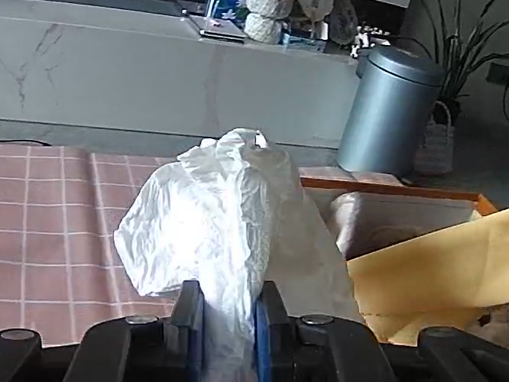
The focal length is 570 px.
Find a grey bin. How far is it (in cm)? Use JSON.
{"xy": [400, 86], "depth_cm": 154.9}
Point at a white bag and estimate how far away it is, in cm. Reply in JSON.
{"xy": [225, 217], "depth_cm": 14.4}
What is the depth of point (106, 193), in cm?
56.8
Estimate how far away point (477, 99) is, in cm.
223.4
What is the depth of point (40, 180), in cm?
55.9
